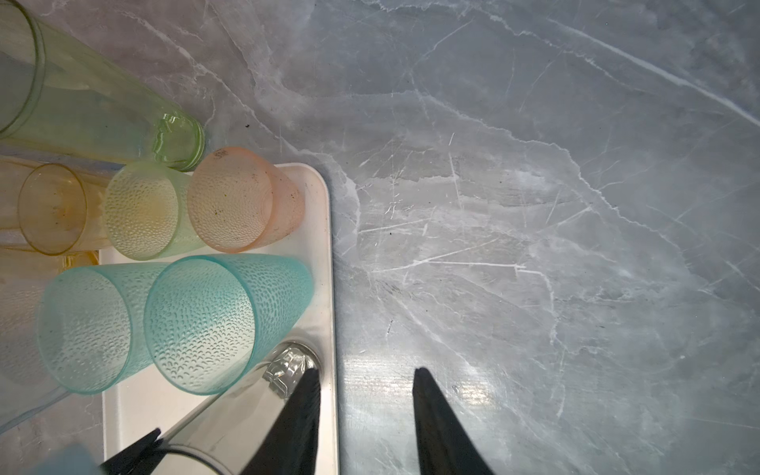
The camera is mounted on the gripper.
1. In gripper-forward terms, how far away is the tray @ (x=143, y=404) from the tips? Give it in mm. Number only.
127
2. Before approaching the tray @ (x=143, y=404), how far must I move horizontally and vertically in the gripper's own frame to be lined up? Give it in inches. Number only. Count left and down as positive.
[10.0, 8.4]
